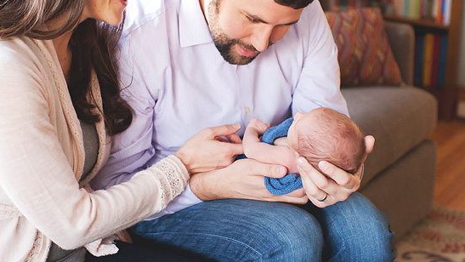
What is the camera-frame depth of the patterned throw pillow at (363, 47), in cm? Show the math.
Edges: (354, 8), (372, 85)
Actual span across the view ≈ 28.3 cm
Span in the image = √((372 - 354)² + (85 - 8)²) = 79 px
Focal length ≈ 730 px
Distance from the camera = focal length × actual span / span in the image = 730 × 28.3 / 79 = 261.5 cm
